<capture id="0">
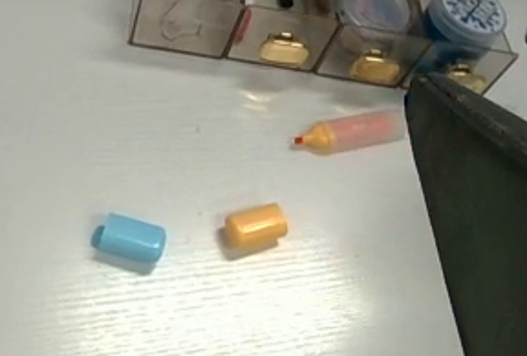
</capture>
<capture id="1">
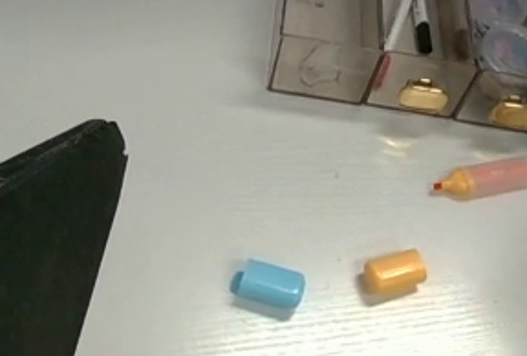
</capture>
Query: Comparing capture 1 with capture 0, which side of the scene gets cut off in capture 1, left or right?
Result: right
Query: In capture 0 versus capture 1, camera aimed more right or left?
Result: right
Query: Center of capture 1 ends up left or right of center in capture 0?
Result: left
